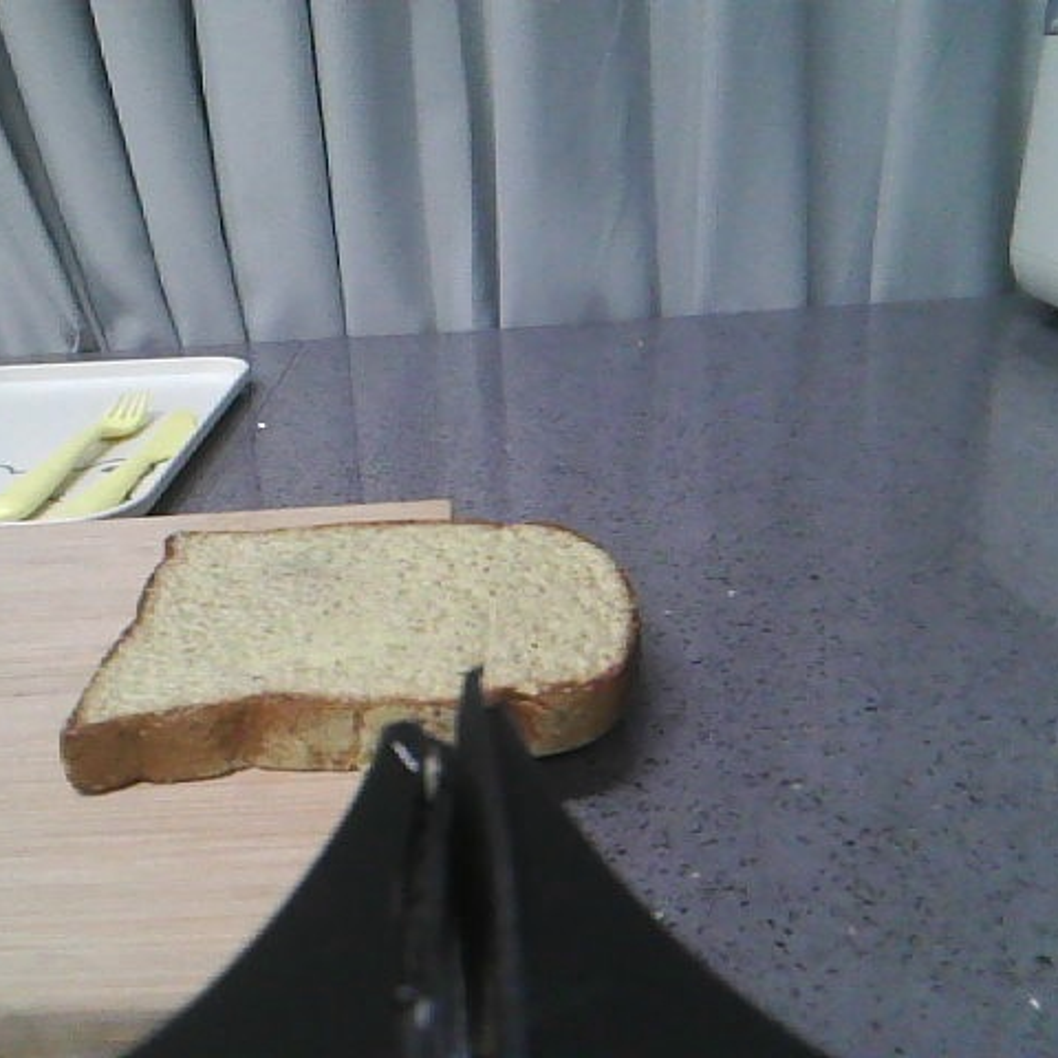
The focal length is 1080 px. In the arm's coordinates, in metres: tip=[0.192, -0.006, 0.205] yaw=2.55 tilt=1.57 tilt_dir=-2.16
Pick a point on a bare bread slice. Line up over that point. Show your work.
Bare bread slice: pixel (276, 644)
Going straight down, the gripper lands: below the picture
Offset right in the picture ≈ -0.050 m
Offset up in the picture ≈ 0.157 m
Picture right, in the arm's axes = (cos(yaw), sin(yaw)) = (cos(2.55), sin(2.55)) = (-0.830, 0.558)
Picture up, in the arm's axes = (-sin(yaw), cos(yaw)) = (-0.558, -0.830)
Move = offset right · picture right + offset up · picture up = -0.050 · (-0.830, 0.558) + 0.157 · (-0.558, -0.830) = (-0.046, -0.158) m
Goal = tip + move = (0.192, -0.006) + (-0.046, -0.158) = (0.146, -0.164) m
Distance to move = √((-0.046)² + (-0.158)²) = 0.165 m
Lined up before the move (within 0.02 m)? 0.165 ≥ 0.02, so no
